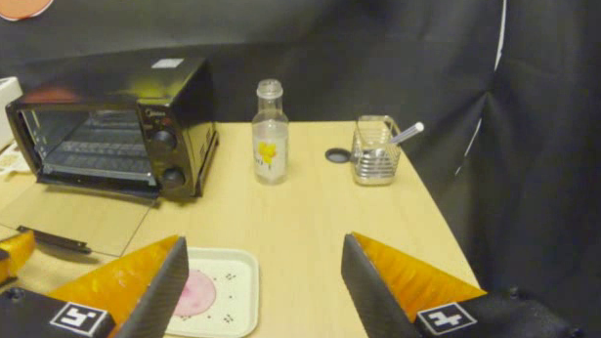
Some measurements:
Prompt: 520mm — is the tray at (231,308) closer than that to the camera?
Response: yes

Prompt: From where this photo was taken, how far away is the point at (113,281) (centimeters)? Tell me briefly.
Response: Along the camera's viewing axis, the point at (113,281) is 9.5cm out.

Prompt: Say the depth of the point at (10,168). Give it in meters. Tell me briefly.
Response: The point at (10,168) has a depth from the camera of 0.479m.

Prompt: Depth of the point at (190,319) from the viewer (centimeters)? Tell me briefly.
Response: The z-distance from the camera to the point at (190,319) is 31.1cm.

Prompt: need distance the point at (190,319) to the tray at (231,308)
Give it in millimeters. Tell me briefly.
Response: Measured in 3D, the distance from the point at (190,319) to the tray at (231,308) is 52mm.

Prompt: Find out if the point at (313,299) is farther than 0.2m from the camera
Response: yes

